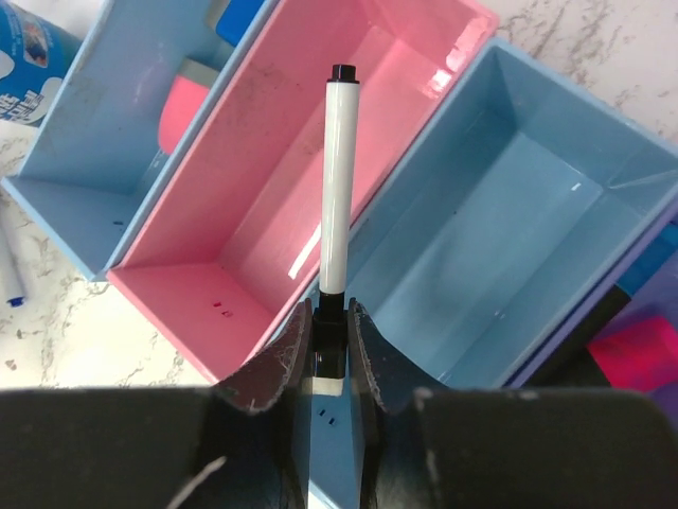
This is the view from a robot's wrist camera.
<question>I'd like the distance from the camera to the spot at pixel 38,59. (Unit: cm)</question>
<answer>22.5</answer>
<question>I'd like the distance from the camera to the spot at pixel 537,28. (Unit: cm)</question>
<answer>19.4</answer>
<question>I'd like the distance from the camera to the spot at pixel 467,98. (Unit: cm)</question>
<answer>15.2</answer>
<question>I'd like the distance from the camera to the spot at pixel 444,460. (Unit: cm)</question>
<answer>3.5</answer>
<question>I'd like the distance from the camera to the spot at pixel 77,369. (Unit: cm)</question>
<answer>28.5</answer>
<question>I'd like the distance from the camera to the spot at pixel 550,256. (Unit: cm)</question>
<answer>19.2</answer>
